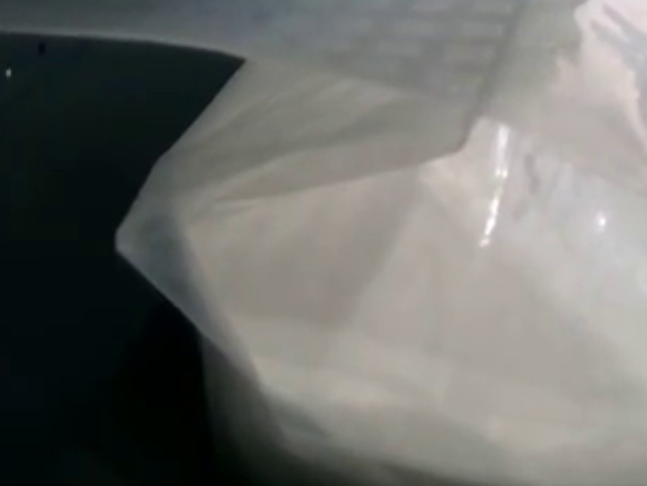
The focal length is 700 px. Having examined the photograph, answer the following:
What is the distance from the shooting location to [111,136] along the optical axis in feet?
1.21

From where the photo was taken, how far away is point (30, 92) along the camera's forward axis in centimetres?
38.4

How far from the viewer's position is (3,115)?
369 millimetres

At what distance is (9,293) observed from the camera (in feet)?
0.98

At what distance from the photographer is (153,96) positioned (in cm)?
39.0

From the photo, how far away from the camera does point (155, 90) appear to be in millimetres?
394

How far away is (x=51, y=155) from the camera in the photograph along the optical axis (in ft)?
1.17

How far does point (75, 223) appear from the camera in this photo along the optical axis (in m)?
0.33

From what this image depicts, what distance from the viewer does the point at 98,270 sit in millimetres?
309
